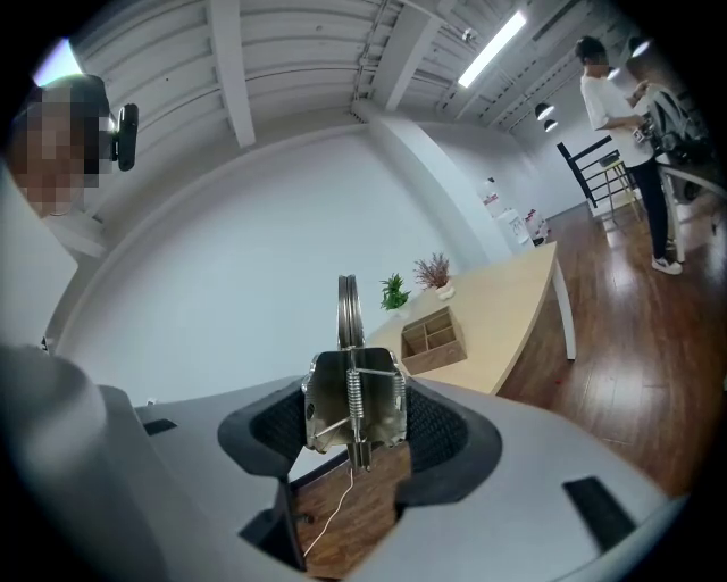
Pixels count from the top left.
Prompt: From the camera, how far is the metal spring clip seen at (351, 385), in cm? Number only.
Response: 9.7

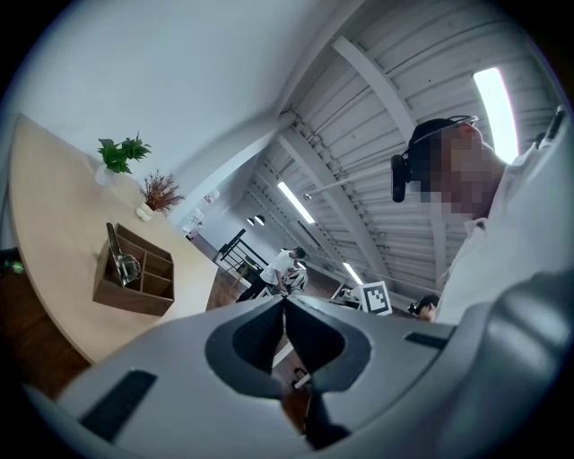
Prompt: From the camera, how far is the spot at pixel (258, 289), in cm? Number only.
Response: 192.8

